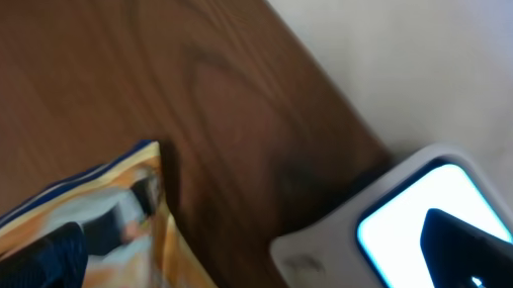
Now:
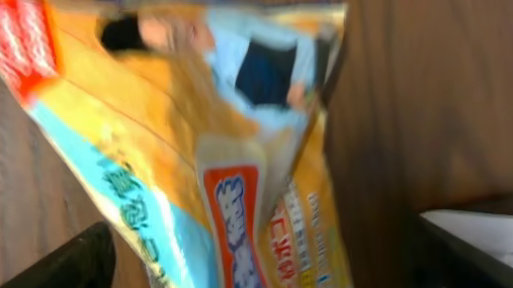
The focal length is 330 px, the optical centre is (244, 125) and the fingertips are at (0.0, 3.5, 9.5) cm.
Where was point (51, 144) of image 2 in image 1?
out of view
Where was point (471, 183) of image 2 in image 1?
[306, 197]
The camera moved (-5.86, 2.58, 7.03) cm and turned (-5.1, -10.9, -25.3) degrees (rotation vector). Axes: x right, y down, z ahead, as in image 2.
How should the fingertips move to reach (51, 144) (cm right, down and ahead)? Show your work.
Same point in image 1: out of view, so can't triangulate
Estimated depth ≈ 12.9 cm
Right of the camera ≈ -7.7 cm
Down from the camera ≈ 0.7 cm
From the fingertips = (right, down, depth) − fingertips = (-7.7, 0.7, 12.9) − (0.0, 3.5, 9.5) = (-7.7, -2.8, 3.4) cm
Between the fingers? no
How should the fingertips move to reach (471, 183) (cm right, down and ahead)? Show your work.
Same point in image 1: (306, 197)
Lens distortion: small
Corrected for the turn = (306, 197) rotated by (5.1, 10.9, 25.3) degrees = (338, 204)
Shift in x = 338 − 471 = -133 px
Pixels from centre = 338 − 244 = 94 px
Depth = (focal length × move right − pixels from centre × move ahead) / shift = (330 × (-5.86) − 94 × 7.03) / (-133) = (-1933.8 − 660.82) / (-133) = -2594.62 / (-133) = 19.5 cm
Right of the camera = (x − centre x) × depth / focal length = (471 − 244) × 19.5 / 330 = 13.4 cm
Down from the camera = (y − centre y) × depth / focal length = (183 − 125) × 19.5 / 330 = 3.4 cm
From the fingertips = (right, down, depth) − fingertips = (13.4, 3.4, 19.5) − (0.0, 3.5, 9.5) = (13.4, -0.1, 10.0) cm
Between the fingers? no
